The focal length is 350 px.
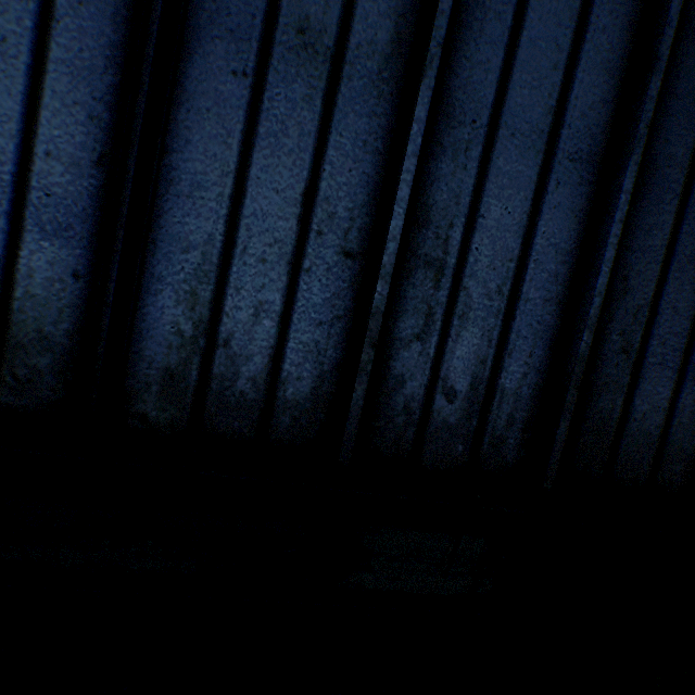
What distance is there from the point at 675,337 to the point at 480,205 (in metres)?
1.81

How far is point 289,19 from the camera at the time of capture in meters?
1.90

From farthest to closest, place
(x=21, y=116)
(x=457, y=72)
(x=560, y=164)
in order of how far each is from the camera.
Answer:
(x=560, y=164), (x=457, y=72), (x=21, y=116)

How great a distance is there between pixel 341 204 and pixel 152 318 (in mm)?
1263

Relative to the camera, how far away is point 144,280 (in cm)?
192

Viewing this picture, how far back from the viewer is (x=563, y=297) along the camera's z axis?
236 cm

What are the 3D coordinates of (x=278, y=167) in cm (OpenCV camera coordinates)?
(-39, -102, 197)

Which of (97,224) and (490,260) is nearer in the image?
(97,224)

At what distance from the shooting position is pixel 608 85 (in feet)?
7.39

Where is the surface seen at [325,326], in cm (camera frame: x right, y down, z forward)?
(-14, -13, 211)

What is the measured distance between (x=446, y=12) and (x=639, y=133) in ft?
4.63

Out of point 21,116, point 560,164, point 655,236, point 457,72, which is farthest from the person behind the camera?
point 655,236

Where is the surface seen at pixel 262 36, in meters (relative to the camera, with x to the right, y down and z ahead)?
(-0.46, -1.69, 1.89)

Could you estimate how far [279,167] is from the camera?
1973 millimetres

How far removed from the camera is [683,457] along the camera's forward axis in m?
2.69

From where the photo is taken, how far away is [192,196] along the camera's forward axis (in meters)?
1.91

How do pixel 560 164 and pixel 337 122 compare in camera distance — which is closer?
pixel 337 122

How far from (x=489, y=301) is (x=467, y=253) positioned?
344mm

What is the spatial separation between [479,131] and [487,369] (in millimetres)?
1495

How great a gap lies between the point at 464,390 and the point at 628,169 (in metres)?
1.74

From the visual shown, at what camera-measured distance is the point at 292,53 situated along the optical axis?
1920 mm

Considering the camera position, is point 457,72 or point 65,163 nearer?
point 65,163

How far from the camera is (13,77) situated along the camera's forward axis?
1.72 meters
